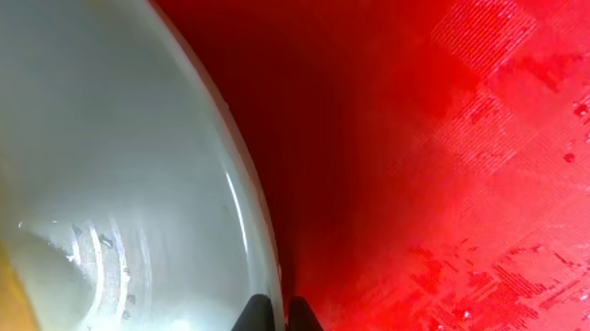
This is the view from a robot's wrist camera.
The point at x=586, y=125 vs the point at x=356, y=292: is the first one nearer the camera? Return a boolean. true
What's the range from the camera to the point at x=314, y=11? 7.8 centimeters or so.
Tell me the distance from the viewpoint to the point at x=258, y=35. Roughly 8.2 centimeters from the viewpoint.
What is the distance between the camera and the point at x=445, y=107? It's 7.8 centimeters away.
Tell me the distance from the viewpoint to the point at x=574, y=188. About 7.7 centimeters from the camera.
